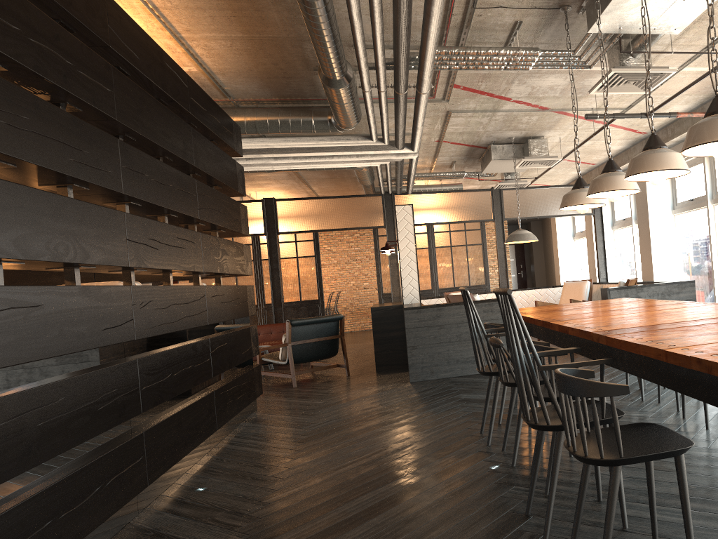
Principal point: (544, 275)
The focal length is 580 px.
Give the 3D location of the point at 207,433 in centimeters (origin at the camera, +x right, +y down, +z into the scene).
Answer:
(-233, 110, 405)

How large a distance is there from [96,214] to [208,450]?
2.13 meters

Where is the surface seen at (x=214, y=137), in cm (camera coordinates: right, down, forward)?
(-278, -116, 492)

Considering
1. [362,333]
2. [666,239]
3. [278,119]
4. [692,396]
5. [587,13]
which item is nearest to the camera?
[692,396]

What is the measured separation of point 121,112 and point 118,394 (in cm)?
149

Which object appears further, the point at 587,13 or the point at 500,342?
the point at 587,13

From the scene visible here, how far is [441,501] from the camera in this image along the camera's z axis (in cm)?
287

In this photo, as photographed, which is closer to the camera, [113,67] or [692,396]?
[692,396]

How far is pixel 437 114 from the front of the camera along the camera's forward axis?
7.09 metres

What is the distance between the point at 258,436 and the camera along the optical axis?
4523mm

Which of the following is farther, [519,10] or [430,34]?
[519,10]

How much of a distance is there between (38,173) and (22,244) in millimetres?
459

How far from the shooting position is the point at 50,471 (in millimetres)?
2343

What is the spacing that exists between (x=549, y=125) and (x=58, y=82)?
6.06 meters

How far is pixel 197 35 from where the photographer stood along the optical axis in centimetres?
443

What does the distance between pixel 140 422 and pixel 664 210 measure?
7857 millimetres

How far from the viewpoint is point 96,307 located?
2698 mm

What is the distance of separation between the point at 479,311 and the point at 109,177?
4.06 metres

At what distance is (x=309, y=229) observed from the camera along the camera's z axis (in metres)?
10.1

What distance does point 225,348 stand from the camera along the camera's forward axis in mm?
4611

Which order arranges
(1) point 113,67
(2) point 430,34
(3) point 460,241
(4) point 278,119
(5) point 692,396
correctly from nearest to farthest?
(5) point 692,396, (1) point 113,67, (2) point 430,34, (4) point 278,119, (3) point 460,241

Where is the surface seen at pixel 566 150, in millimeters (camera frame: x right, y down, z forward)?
(368, -2106, 9849)

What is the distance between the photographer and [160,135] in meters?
3.65
